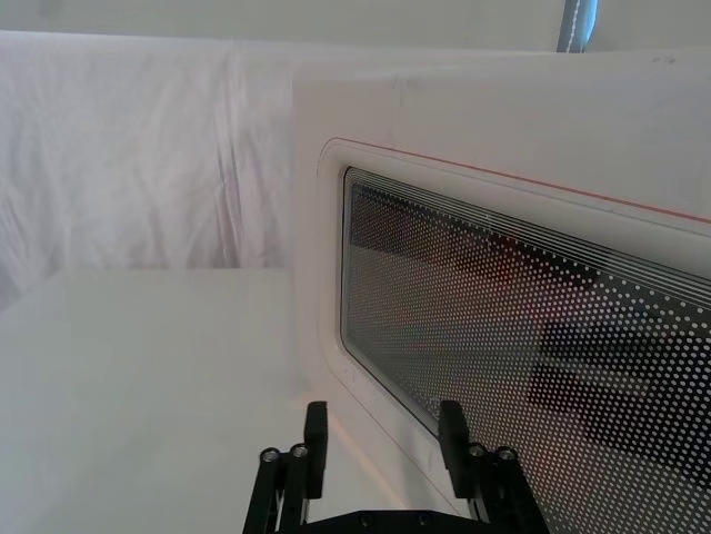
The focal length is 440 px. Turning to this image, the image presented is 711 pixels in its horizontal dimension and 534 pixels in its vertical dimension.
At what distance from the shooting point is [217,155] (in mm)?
645

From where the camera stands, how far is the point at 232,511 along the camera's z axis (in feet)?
0.900

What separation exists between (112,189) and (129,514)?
0.510m

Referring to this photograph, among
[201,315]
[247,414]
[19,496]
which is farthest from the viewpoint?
[201,315]

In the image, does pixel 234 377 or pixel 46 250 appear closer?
pixel 234 377

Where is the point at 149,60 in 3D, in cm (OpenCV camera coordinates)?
(-28.5, -28.2, 59.4)

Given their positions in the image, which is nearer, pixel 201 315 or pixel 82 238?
pixel 201 315

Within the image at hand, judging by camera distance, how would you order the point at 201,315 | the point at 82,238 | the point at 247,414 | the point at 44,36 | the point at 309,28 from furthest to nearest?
the point at 309,28 → the point at 82,238 → the point at 44,36 → the point at 201,315 → the point at 247,414

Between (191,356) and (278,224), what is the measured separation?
30.7cm

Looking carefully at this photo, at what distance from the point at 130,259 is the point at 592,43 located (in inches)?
38.15

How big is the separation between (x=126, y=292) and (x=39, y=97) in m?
0.301

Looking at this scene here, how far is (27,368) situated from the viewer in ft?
1.326

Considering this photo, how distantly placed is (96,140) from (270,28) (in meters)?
0.389

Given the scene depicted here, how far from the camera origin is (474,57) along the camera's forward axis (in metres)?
0.633

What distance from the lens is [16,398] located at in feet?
1.201

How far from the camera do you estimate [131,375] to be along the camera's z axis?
401mm

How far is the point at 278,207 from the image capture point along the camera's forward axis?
0.683 m

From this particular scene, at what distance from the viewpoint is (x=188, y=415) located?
0.355 m

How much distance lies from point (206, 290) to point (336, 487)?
35.2cm

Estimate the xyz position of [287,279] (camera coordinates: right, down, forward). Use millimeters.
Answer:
(-99, 16, 609)

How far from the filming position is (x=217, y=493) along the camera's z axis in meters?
0.287

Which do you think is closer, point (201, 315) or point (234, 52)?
point (201, 315)

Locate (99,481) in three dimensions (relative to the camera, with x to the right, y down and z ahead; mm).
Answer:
(-175, 143, 294)
